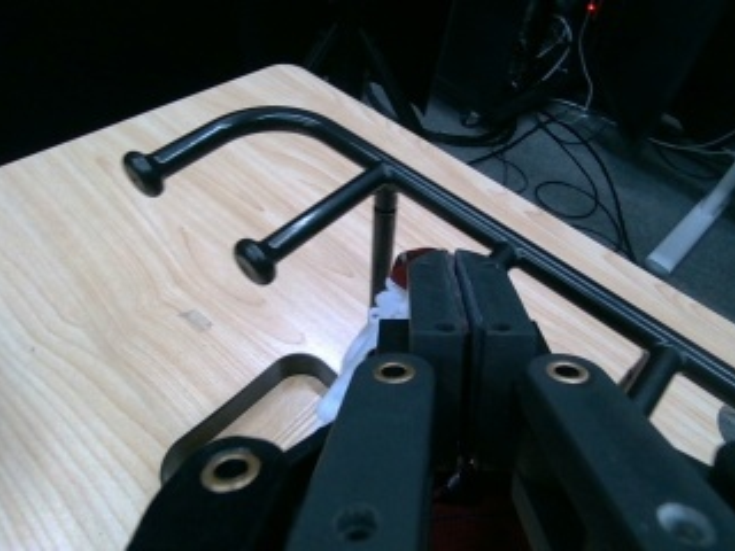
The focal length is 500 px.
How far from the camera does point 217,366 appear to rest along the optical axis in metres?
0.32

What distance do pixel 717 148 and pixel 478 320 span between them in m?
1.95

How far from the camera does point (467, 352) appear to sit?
0.08 metres

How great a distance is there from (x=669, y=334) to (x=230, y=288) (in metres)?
0.30

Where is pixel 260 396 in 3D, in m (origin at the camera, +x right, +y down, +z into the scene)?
(-0.060, 0.068, 0.289)

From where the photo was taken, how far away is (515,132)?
171.1cm

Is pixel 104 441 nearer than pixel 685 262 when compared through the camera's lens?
Yes

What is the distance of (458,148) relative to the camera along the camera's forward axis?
1625mm

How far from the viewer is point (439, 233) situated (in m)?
0.40

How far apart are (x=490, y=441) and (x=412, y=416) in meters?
0.03

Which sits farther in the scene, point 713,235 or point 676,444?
point 713,235

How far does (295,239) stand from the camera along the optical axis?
12.9 cm

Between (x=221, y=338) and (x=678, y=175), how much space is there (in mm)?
1775

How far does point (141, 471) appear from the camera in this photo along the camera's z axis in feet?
0.90

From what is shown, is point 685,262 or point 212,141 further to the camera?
point 685,262

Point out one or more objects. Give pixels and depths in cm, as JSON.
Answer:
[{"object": "black hanging stand", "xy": [407, 173], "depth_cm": 14.4}]

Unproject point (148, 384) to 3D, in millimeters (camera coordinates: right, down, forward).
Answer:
(-129, 65, 306)

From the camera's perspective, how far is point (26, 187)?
41.0 cm
